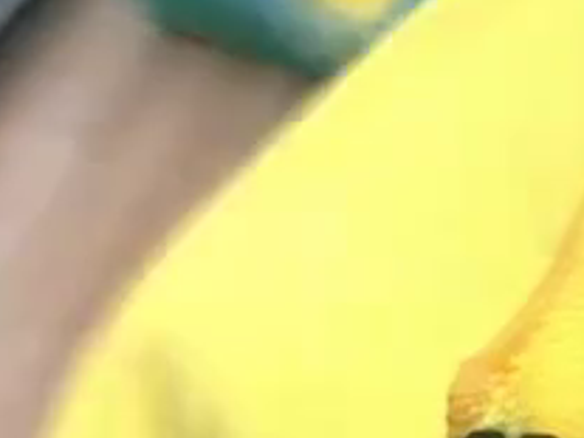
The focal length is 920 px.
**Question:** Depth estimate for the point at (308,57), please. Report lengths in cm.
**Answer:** Roughly 61.2 cm.

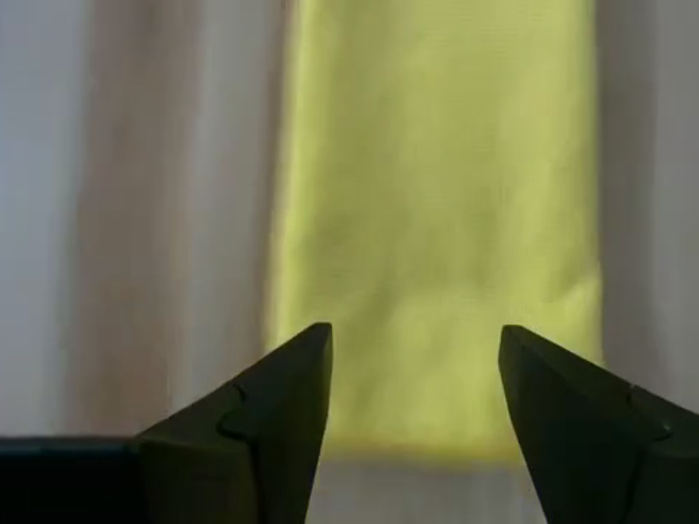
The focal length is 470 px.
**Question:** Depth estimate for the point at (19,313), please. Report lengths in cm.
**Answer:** Roughly 17.5 cm.

